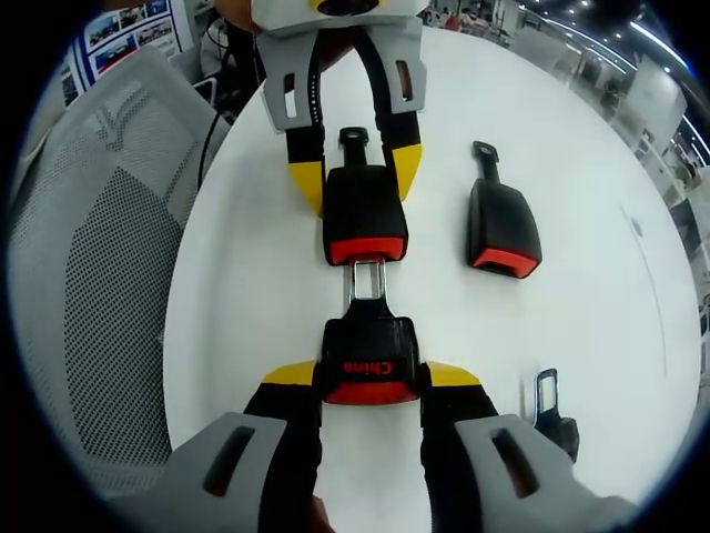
(1) If you measured from the camera, would pixel column 264, row 252 or pixel column 363, row 93 be closer?
Solution: pixel column 264, row 252
(2) If you measured from the camera, would pixel column 201, row 149 or pixel column 387, row 67 be closer?
Solution: pixel column 387, row 67
(3) If you measured from the camera, would pixel column 276, row 223 or pixel column 335, row 247 be closer?
Solution: pixel column 335, row 247
(4) Please report the distance between the lens and pixel column 453, row 258. In cm, please. Just the number.
Solution: 16.2
(5) I'm wondering how far pixel column 276, row 223 is from pixel column 453, row 258. In cm, please. Just the number.
Solution: 13.7
(6) How long would a straight line from pixel column 201, row 149 to pixel column 363, row 93 be, in cm? Just the number.
Solution: 23.5
